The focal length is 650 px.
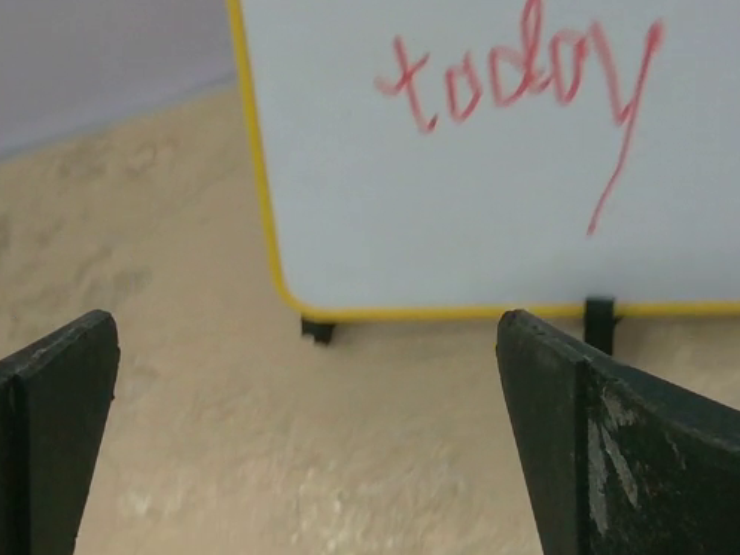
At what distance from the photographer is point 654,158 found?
28.9 cm

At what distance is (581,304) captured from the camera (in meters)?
0.320

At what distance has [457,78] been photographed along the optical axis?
0.947 ft

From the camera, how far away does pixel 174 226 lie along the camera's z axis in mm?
479

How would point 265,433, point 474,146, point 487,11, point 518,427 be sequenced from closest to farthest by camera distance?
point 518,427 → point 487,11 → point 474,146 → point 265,433

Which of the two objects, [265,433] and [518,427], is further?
[265,433]

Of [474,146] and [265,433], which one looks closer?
[474,146]

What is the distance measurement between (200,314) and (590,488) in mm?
353

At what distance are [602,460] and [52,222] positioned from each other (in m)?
0.529

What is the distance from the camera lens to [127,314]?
1.462 feet

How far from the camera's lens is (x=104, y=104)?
23.42 inches

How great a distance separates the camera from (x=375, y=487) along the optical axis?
0.331m

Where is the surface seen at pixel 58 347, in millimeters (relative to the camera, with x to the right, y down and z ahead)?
(-57, 13, 113)

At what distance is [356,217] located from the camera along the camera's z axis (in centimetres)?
32.2

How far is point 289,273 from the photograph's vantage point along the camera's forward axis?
0.340m

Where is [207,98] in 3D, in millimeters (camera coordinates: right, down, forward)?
(-143, -156, 552)

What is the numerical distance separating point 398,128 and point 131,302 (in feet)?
0.826

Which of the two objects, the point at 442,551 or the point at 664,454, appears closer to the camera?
the point at 664,454

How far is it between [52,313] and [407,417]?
29.0 cm

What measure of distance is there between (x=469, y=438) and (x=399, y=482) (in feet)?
0.136

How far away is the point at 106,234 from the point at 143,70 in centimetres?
17.2

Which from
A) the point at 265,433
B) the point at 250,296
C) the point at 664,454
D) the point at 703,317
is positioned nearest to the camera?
the point at 664,454

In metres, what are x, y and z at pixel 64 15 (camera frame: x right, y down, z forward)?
(-0.259, -0.222, 0.518)
